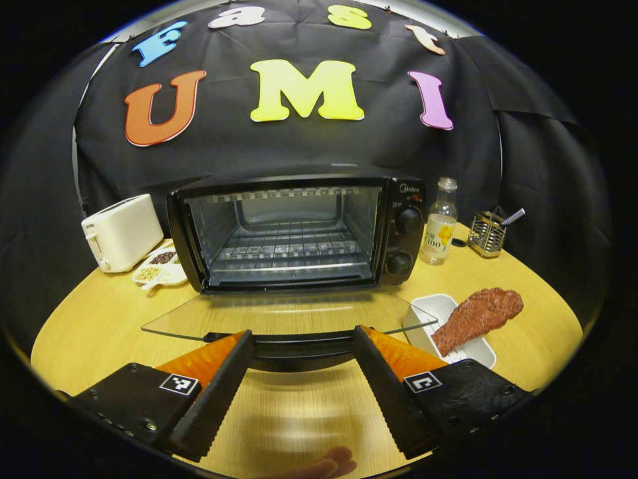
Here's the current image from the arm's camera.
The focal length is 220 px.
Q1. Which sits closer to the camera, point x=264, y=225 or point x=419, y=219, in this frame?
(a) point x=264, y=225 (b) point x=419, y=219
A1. (b)

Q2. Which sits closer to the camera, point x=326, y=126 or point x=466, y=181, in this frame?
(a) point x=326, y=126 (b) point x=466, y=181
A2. (a)

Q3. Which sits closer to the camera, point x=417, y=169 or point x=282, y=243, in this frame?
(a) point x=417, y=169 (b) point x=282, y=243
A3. (b)

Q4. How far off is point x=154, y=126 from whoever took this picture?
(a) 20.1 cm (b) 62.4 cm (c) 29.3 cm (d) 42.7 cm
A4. (d)

